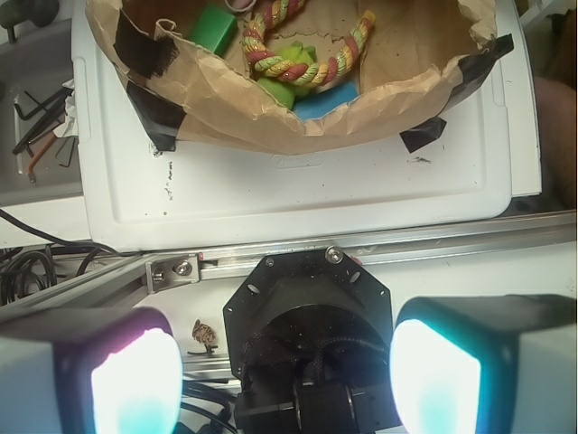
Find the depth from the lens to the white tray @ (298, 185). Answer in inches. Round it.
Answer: 11
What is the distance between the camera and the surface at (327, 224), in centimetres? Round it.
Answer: 29
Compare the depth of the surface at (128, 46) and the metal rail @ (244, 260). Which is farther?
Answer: metal rail @ (244, 260)
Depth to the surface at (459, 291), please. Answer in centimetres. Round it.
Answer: 30
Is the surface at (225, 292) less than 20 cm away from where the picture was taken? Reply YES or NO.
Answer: NO.
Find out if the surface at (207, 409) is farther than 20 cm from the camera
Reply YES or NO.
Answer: YES.
